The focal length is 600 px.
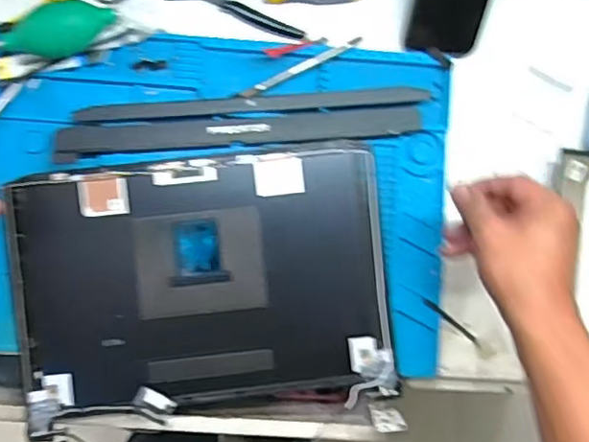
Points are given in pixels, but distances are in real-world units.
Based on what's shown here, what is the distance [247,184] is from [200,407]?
0.746ft

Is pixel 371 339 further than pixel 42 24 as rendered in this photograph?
Yes

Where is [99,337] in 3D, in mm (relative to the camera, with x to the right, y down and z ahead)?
(-189, 113, 565)

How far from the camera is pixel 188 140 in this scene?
1.891 ft

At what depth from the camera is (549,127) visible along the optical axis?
64.6 centimetres

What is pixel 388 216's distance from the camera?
0.609 meters

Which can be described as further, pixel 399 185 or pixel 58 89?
pixel 399 185

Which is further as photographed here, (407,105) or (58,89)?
(407,105)

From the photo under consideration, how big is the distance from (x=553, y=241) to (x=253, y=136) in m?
0.276

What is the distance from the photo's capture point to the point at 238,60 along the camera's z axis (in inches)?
23.09

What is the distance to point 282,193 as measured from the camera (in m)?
0.587

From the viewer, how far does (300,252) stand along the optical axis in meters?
0.593

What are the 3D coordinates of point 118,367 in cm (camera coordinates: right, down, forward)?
(-17.1, 14.2, 56.8)

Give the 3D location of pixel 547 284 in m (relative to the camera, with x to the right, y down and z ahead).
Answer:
(0.183, 0.046, 0.463)

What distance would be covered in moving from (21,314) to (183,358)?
0.161 meters

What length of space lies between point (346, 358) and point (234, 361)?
0.110 meters

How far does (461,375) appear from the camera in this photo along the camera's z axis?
2.044 ft

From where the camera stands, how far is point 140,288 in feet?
1.869

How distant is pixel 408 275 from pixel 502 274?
145 millimetres

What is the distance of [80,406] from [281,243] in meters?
0.250

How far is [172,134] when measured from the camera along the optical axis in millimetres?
576
